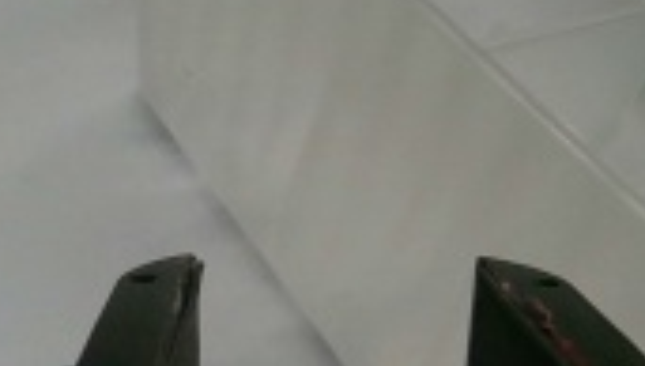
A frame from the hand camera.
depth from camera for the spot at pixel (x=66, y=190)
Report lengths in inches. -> 8.3 in
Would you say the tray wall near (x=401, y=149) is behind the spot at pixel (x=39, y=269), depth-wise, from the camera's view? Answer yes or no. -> no
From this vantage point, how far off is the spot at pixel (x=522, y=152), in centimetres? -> 12.6 cm
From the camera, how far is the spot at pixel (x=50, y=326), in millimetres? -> 180 mm
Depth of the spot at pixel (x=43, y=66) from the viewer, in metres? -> 0.243 m
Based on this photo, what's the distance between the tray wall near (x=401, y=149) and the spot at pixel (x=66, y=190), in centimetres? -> 10.2 cm
